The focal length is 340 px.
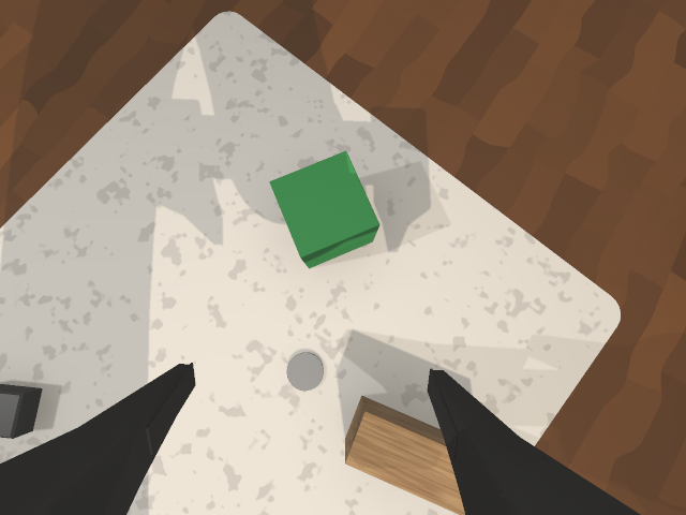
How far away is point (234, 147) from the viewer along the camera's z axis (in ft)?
0.720

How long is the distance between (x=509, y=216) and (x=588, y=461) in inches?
5.70

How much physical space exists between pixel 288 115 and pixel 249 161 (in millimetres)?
40

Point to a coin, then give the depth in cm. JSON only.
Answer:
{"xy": [304, 371], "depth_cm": 19.6}

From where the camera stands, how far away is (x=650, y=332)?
7.91 inches

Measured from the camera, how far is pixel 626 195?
0.703ft

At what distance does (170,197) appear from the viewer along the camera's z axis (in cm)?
21.4

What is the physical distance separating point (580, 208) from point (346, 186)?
152 mm

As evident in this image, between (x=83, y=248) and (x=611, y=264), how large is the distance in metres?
0.322

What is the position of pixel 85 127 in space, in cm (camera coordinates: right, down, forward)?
(-16.8, -8.5, 22.2)

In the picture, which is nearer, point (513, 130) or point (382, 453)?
point (382, 453)

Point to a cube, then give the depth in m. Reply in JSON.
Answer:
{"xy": [326, 209], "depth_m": 0.169}

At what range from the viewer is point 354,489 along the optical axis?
188 millimetres

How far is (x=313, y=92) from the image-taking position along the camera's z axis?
225 mm

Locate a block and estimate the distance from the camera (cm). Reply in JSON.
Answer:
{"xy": [402, 454], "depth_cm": 16.1}

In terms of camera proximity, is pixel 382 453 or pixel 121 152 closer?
pixel 382 453

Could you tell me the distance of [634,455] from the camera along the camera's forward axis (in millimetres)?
190

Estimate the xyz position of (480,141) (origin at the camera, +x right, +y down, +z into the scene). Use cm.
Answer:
(8.9, -7.5, 22.0)

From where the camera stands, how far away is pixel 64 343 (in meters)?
0.200

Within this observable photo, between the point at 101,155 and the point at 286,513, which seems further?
the point at 101,155
